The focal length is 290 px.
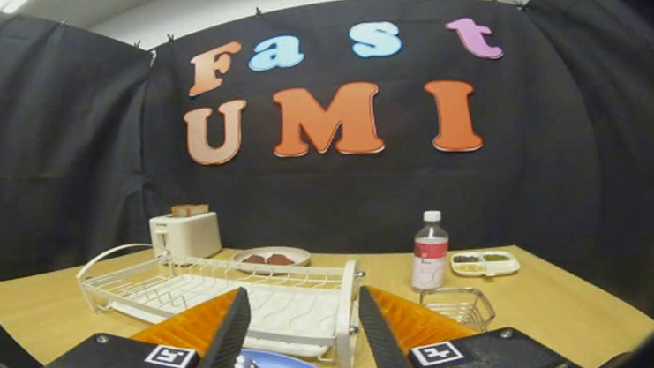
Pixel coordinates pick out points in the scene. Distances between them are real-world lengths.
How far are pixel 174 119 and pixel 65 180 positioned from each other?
0.523m

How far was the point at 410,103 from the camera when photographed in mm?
809

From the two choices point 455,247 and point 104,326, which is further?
point 455,247

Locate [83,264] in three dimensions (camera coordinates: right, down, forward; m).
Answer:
(-0.878, 0.334, 0.735)

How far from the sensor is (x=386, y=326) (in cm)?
10.4

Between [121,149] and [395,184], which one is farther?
[121,149]

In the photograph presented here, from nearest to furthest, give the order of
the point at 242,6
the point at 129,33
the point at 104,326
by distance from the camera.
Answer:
the point at 104,326 < the point at 242,6 < the point at 129,33

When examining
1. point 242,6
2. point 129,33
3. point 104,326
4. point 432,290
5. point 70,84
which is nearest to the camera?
point 104,326

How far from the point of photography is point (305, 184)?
876mm

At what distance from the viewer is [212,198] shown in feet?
3.144

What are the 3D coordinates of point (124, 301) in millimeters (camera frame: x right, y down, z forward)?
(-292, 197, 312)

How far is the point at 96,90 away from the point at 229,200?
82.0 cm

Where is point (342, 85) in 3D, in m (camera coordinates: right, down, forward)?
(0.053, -0.356, 0.861)

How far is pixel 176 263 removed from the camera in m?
0.611

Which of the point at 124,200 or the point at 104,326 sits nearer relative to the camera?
the point at 104,326

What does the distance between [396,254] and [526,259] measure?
349 millimetres

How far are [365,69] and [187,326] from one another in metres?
0.913

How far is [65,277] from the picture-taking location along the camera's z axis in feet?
1.441

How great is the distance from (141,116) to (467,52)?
1.320 metres

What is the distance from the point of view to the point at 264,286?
491 millimetres

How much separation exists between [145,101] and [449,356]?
141.4cm

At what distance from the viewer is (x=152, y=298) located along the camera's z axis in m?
0.403

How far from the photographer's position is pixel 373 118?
2.734ft
